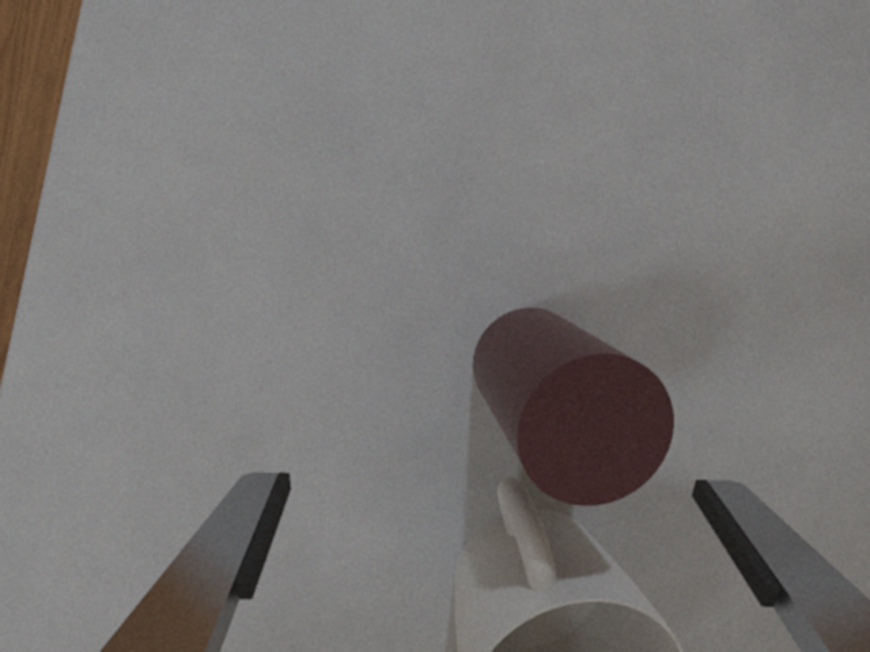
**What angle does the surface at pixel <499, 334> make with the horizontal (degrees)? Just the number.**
90

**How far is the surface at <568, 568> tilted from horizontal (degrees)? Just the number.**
87

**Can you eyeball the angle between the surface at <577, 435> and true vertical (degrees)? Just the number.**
90

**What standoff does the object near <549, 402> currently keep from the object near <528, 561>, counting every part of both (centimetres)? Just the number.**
1.4

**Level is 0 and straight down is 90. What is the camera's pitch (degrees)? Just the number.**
76

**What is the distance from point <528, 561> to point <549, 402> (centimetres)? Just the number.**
6.4

